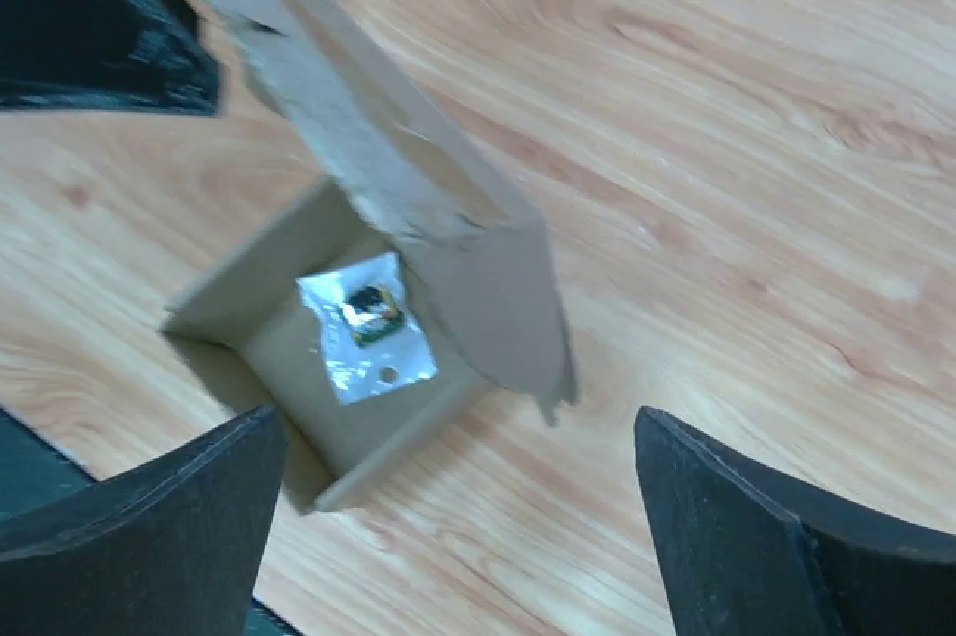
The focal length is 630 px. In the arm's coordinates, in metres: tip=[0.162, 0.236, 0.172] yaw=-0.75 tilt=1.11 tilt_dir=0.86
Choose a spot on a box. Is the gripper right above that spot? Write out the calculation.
Box: pixel (414, 198)
Where the gripper would land: (480, 463)
Error right in the picture ≈ -0.002 m
Error up in the picture ≈ 0.045 m
Picture right, in the arm's axes = (cos(yaw), sin(yaw)) = (cos(-0.75), sin(-0.75)) = (0.732, -0.682)
Picture up, in the arm's axes = (-sin(yaw), cos(yaw)) = (0.682, 0.732)
Move = error right × picture right + error up × picture up = -0.002 × (0.732, -0.682) + 0.045 × (0.682, 0.732) = (0.029, 0.034) m
New position = tip + move = (0.162, 0.236) + (0.029, 0.034) = (0.191, 0.270) m
Length of the move = √(0.029² + 0.034²) = 0.045 m
Lined up (within 0.02 m)? 0.045 ≥ 0.02, so no
